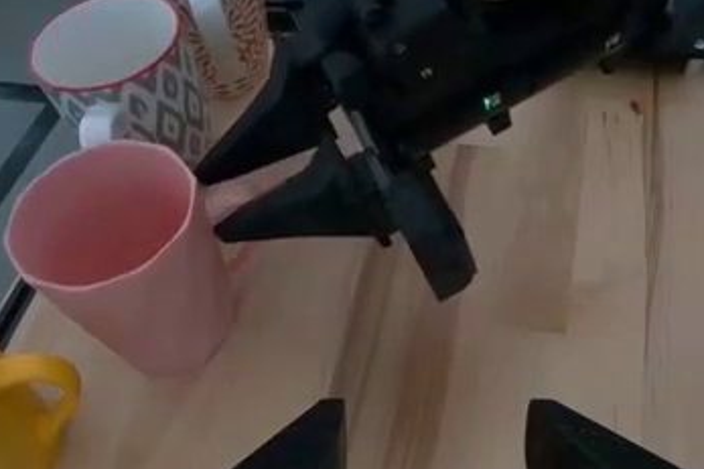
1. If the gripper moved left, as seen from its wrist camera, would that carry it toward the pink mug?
Yes
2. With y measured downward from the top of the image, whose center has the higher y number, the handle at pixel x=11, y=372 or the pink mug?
The handle
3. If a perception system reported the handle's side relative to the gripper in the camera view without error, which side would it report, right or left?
Left
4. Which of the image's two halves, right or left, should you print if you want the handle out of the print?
Right
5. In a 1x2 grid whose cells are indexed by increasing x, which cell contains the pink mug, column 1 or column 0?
Column 0
